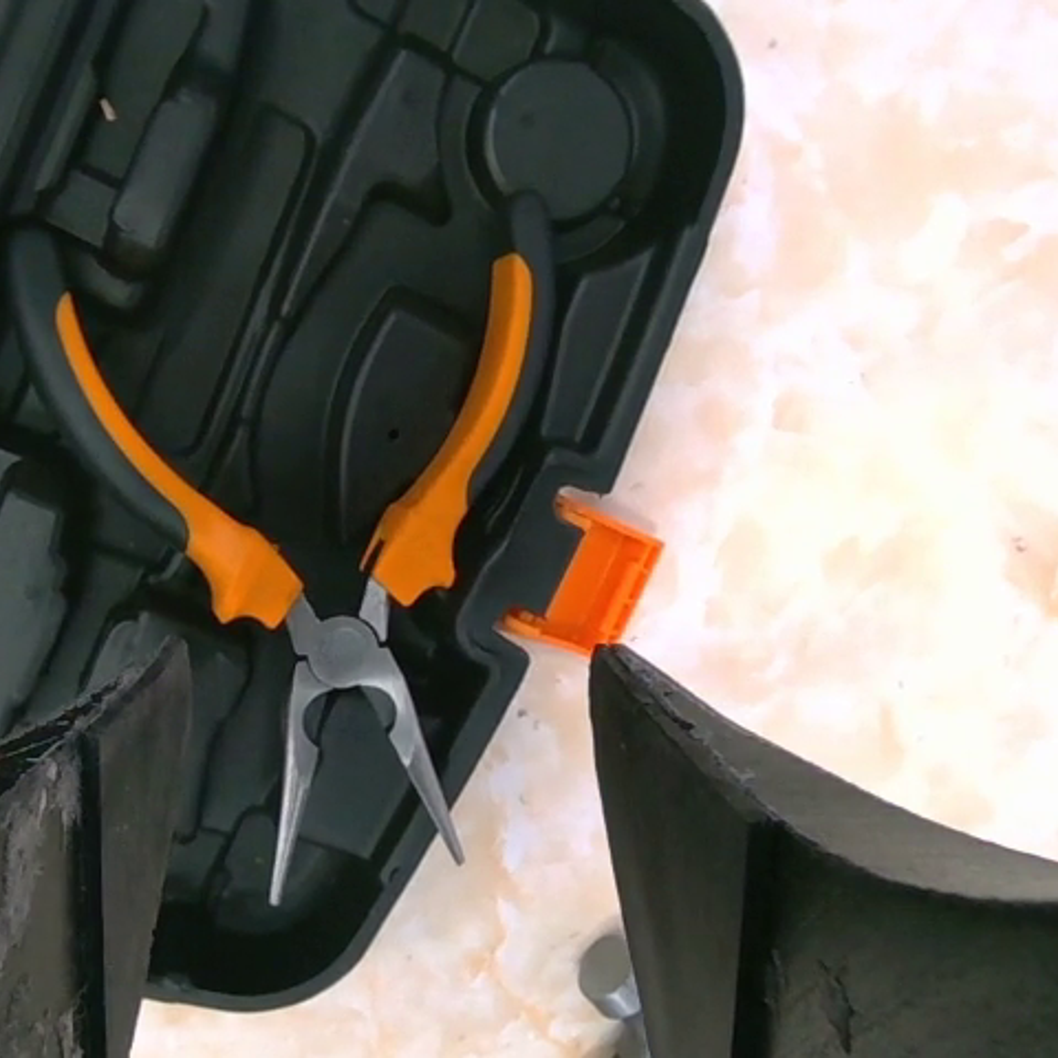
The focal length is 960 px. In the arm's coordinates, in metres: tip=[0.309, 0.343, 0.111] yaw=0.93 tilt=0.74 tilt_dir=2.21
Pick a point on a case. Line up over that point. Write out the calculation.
Case: pixel (267, 155)
Where the gripper would land: (309, 566)
Error right in the picture: about -0.010 m
Error up in the picture: about 0.089 m
Picture right, in the arm's axes = (cos(yaw), sin(yaw)) = (cos(0.93), sin(0.93)) = (0.598, 0.802)
Picture up, in the arm's axes = (-sin(yaw), cos(yaw)) = (-0.802, 0.598)
Move = error right * picture right + error up * picture up = -0.010 * (0.598, 0.802) + 0.089 * (-0.802, 0.598) = (-0.077, 0.045) m
New position = tip + move = (0.309, 0.343) + (-0.077, 0.045) = (0.232, 0.388) m
Length of the move = sqrt((-0.077)^2 + 0.045^2) = 0.089 m
Lined up before the move (within 0.02 m)? 0.089 >= 0.02, so no
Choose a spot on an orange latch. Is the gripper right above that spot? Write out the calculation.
Orange latch: pixel (618, 552)
Where the gripper would land: (309, 566)
Error right in the picture: about 0.079 m
Error up in the picture: about 0.001 m
Picture right, in the arm's axes = (cos(yaw), sin(yaw)) = (cos(0.93), sin(0.93)) = (0.598, 0.802)
Picture up, in the arm's axes = (-sin(yaw), cos(yaw)) = (-0.802, 0.598)
Move = error right * picture right + error up * picture up = 0.079 * (0.598, 0.802) + 0.001 * (-0.802, 0.598) = (0.046, 0.064) m
New position = tip + move = (0.309, 0.343) + (0.046, 0.064) = (0.355, 0.407) m
Length of the move = sqrt(0.046^2 + 0.064^2) = 0.079 m
Lined up (within 0.02 m)? 0.079 >= 0.02, so no
